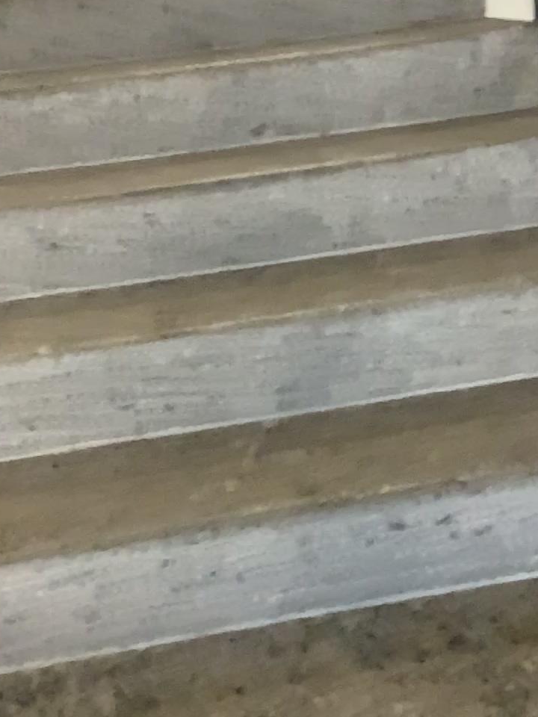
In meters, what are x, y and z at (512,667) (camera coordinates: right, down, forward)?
(0.27, 0.34, 1.31)

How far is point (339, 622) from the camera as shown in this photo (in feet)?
4.72

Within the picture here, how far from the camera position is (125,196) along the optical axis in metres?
1.91

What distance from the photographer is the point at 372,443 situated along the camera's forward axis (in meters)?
1.56

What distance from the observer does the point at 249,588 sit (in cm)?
143

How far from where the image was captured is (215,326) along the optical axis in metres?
1.67

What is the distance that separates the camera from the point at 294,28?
241cm

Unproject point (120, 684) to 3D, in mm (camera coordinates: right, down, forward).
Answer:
(-171, 375, 1355)

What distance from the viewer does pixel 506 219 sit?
1.98 metres

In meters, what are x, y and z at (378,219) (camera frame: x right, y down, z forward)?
(0.18, -0.23, 1.94)

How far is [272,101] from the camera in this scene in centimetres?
217

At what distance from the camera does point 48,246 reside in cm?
186
